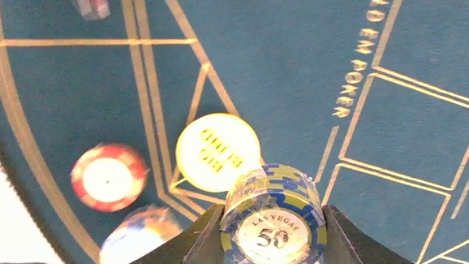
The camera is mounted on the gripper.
Prompt: If a pointer moved straight across the picture from right to left, would it pass the yellow disc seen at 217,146 before the orange-white chip seen at 109,169?
Response: yes

Prompt: After rotating the photo 90 degrees clockwise, is the yellow disc lower or higher than the orange-white chip seen at 109,169?
Response: lower

